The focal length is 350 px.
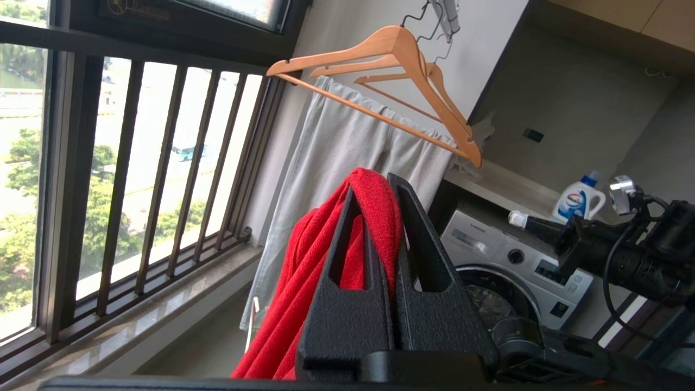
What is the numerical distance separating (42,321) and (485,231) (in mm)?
1426

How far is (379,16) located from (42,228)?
1085mm

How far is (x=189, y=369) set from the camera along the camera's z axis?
49.56 inches

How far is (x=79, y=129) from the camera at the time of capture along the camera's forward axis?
0.644 m

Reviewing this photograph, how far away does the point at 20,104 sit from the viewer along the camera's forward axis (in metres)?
0.621

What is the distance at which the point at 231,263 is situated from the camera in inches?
56.61

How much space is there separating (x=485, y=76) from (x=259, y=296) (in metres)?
0.988

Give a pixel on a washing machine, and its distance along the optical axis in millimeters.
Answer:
(522, 261), 1419 millimeters

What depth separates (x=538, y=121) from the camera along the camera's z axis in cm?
166.8

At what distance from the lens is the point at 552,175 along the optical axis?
1719 millimetres

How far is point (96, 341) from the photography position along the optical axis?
0.975 meters

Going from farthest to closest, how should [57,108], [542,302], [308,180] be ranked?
[542,302] > [308,180] > [57,108]

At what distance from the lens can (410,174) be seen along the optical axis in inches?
31.70

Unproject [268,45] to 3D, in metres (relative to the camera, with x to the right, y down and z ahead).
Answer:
(-0.268, -0.488, 1.092)

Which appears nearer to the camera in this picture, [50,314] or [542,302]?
[50,314]

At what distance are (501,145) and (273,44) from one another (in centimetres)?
118.2

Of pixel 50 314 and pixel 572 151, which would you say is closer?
pixel 50 314

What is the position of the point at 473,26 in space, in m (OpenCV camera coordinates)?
(0.379, -0.570, 1.138)
